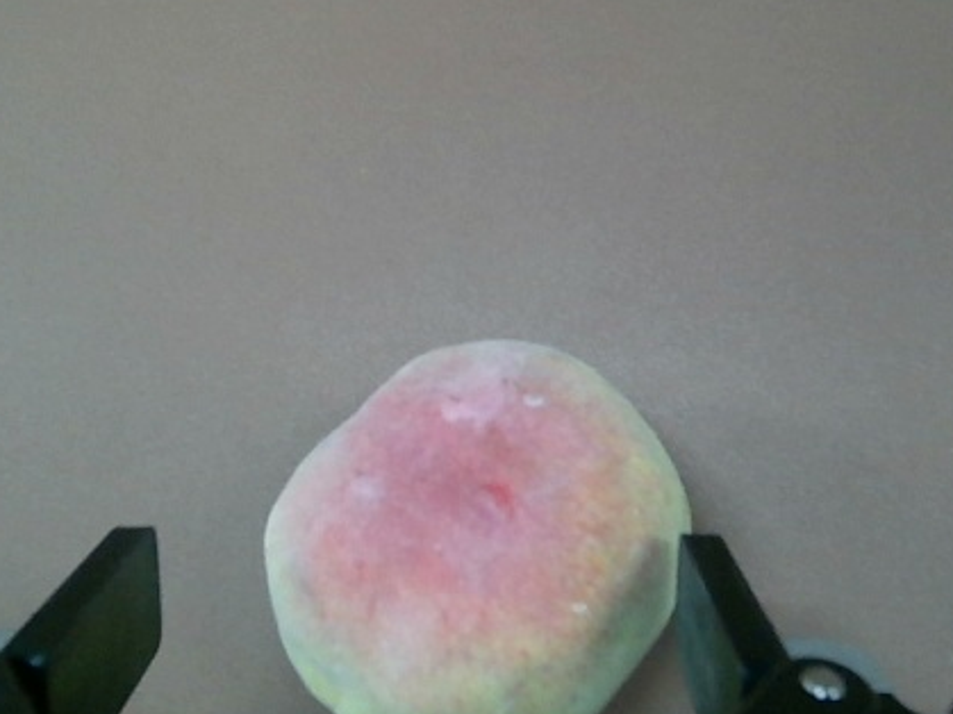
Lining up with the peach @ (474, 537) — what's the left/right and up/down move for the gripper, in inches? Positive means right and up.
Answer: (0.4, 0.6)
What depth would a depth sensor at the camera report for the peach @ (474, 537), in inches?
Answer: 5.5
